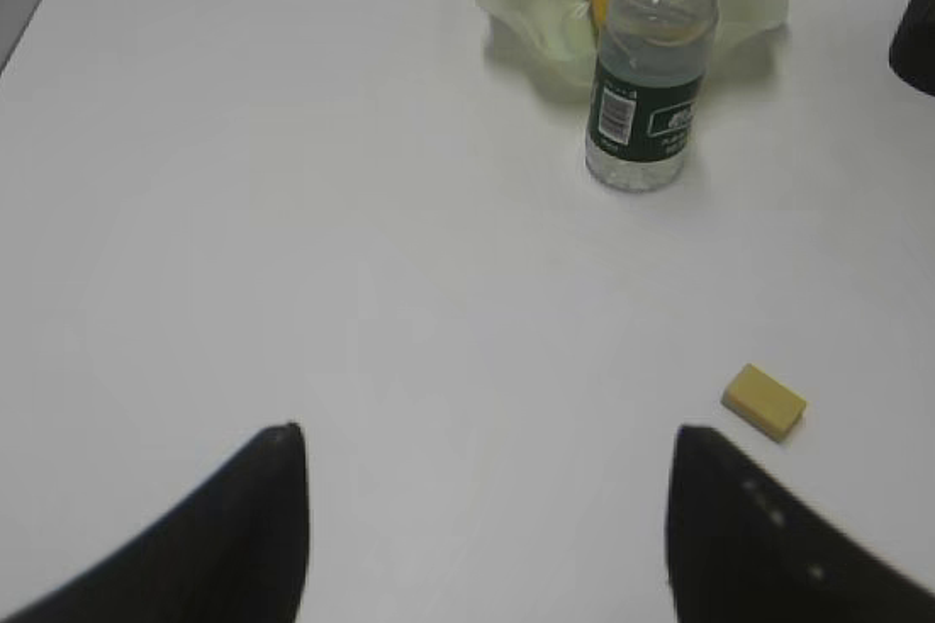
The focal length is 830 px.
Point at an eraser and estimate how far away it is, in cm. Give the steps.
Location: (755, 394)
Edges: (750, 421), (777, 382)
Span in pixels = √((777 - 750)² + (421 - 382)²) = 47 px
Actual span ≈ 2.2 cm
Depth = focal length · actual span / span in pixels = 830 · 2.2 / 47 = 38.9 cm
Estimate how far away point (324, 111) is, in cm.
54.2
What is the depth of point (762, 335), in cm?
41.6
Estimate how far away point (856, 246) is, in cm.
45.5
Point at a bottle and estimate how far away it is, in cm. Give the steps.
Location: (657, 36)
Edges: (606, 23), (709, 46)
Span in pixels = √((709 - 606)² + (46 - 23)²) = 106 px
Actual span ≈ 5.3 cm
Depth = focal length · actual span / span in pixels = 830 · 5.3 / 106 = 41.5 cm
